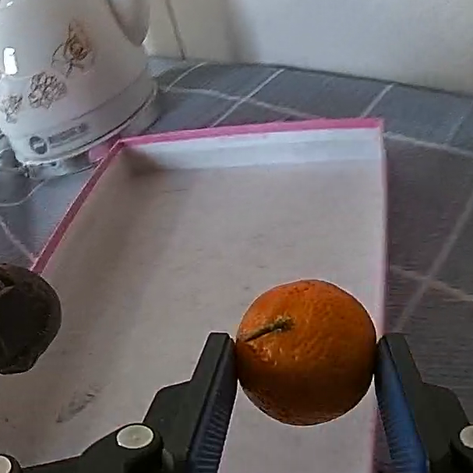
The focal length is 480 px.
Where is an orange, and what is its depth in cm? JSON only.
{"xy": [304, 340], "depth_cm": 11.4}
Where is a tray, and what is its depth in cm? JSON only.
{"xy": [182, 224], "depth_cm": 29.4}
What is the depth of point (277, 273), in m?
0.251
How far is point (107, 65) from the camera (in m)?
0.347
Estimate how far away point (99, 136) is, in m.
0.369
